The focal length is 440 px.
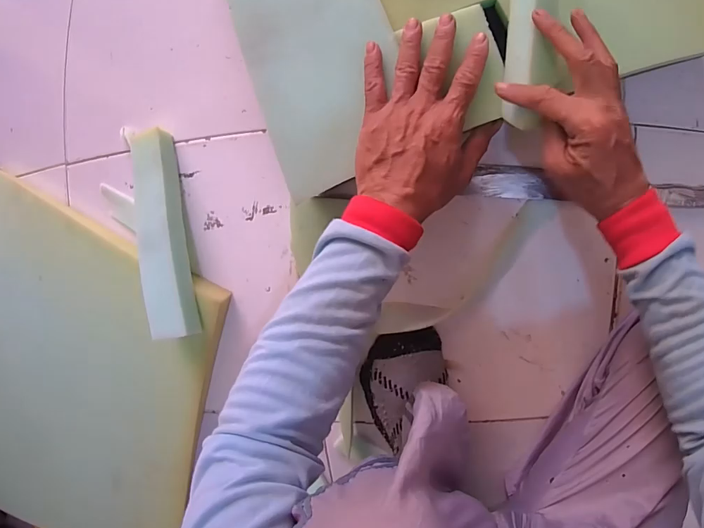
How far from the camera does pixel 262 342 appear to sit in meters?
0.35

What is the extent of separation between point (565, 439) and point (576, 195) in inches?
11.68

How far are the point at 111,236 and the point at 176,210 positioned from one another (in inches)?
5.24

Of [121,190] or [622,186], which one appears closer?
[622,186]

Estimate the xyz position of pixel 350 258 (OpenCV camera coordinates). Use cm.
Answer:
(-0.2, -0.5, 35.2)

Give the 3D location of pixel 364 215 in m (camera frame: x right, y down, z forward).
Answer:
(0.010, -0.040, 0.356)

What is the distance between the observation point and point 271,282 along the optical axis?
21.95 inches

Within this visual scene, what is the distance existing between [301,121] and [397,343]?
0.29 m

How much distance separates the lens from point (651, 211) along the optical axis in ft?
0.92

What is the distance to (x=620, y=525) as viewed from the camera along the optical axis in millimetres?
319

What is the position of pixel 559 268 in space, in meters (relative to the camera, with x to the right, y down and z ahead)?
(0.250, 0.006, 0.485)

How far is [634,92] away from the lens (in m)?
0.41

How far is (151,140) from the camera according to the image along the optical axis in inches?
19.63

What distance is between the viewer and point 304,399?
0.33 m

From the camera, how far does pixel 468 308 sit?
0.52 m

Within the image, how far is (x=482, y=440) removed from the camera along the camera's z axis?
1.834 ft

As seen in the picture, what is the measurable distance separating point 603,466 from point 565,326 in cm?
19.3

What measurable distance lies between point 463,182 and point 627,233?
15.2 centimetres

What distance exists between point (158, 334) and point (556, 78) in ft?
1.69
